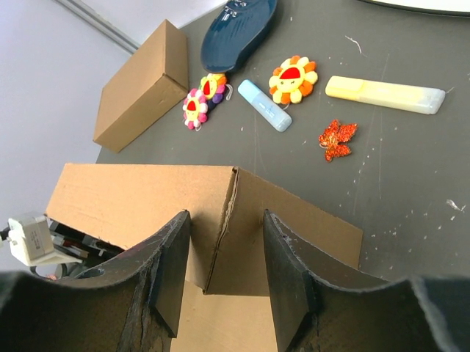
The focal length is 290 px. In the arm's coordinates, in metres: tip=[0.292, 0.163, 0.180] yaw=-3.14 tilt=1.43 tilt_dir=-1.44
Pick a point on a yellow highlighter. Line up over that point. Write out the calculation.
Yellow highlighter: at (416, 99)
Where the gripper would land: (227, 217)
Gap right in the picture ≈ 0.096 m
Gap up in the picture ≈ 0.135 m
Picture right, in the arm's axes = (cos(yaw), sin(yaw)) = (cos(-3.14), sin(-3.14)) = (-1.000, -0.002)
Picture up, in the arm's axes = (-sin(yaw), cos(yaw)) = (0.002, -1.000)
Move = gap right * picture right + gap up * picture up = 0.096 * (-1.000, -0.002) + 0.135 * (0.002, -1.000) = (-0.096, -0.135) m
New position = tip + move = (0.292, 0.163) + (-0.096, -0.135) = (0.196, 0.028) m
Length of the move = sqrt((-0.096)^2 + (-0.135)^2) = 0.166 m
Lined up to begin with (within 0.02 m)? 0.166 >= 0.02, so no
